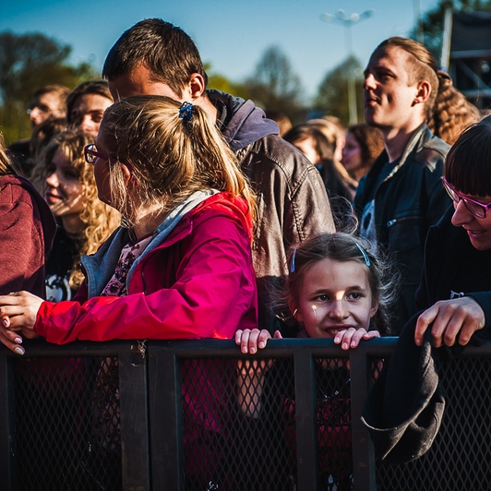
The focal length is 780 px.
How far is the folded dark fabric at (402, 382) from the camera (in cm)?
181.5
